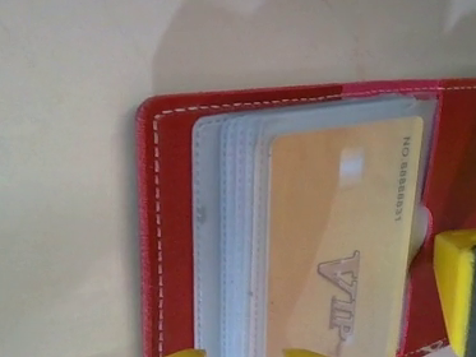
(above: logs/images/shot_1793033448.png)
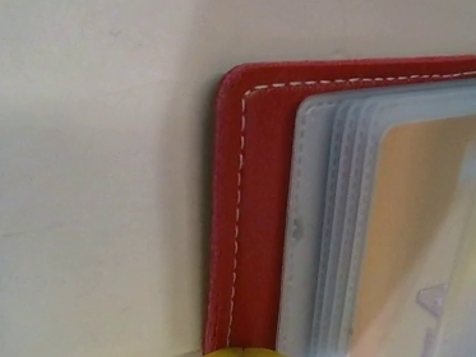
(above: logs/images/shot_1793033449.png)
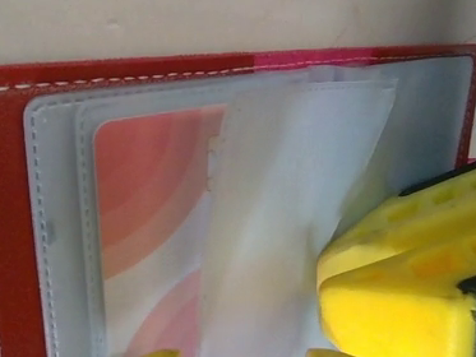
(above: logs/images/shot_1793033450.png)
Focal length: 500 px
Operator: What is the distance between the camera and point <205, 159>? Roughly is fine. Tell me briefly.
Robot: Point <205, 159> appears at a camera distance of 10 centimetres.
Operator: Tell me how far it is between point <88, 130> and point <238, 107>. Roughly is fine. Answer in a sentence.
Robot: Taking depth into account, point <88, 130> and point <238, 107> are 3 centimetres apart.
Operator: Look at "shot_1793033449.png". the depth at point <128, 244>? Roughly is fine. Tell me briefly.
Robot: Measured from the camera, point <128, 244> is 8 centimetres away.
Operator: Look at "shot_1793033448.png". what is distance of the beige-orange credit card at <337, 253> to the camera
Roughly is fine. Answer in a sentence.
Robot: The camera is separated from the beige-orange credit card at <337, 253> by 13 centimetres.
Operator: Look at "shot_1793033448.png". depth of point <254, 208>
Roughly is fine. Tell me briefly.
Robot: The range from the camera to point <254, 208> is 11 centimetres.
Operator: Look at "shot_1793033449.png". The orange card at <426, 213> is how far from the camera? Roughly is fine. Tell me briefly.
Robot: The orange card at <426, 213> sits 10 centimetres from the camera.
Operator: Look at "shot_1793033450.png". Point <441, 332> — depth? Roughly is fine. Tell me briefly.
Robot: The range from the camera to point <441, 332> is 9 centimetres.
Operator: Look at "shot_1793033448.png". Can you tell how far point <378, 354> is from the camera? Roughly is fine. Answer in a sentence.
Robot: The estimated depth of point <378, 354> from the camera is 15 centimetres.
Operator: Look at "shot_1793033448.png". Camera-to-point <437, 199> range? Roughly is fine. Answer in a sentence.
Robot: The distance between the camera and point <437, 199> comes out to 16 centimetres.
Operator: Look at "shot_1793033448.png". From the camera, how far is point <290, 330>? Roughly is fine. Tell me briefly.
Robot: Along the camera's viewing axis, point <290, 330> is 12 centimetres out.
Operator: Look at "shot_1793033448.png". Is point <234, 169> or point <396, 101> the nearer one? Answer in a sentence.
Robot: For point <234, 169> versus point <396, 101>, closer to the camera is point <234, 169>.
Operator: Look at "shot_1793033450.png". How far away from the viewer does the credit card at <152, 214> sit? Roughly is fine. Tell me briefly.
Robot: The credit card at <152, 214> sits 10 centimetres from the camera.
